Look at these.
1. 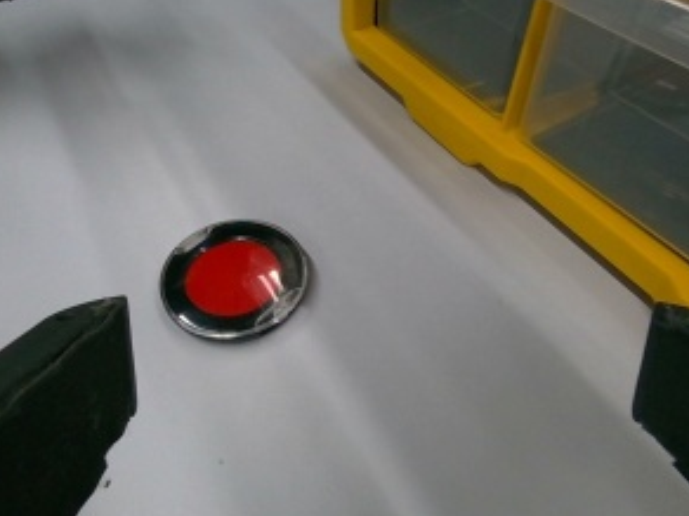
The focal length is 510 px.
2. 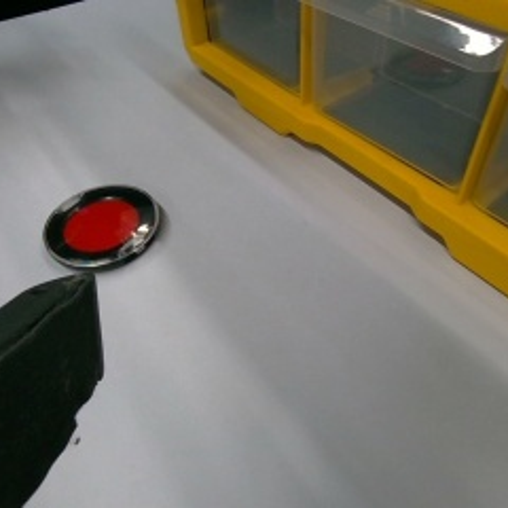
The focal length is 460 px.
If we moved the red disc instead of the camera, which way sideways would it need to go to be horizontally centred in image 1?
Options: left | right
right
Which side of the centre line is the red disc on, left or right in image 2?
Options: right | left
left
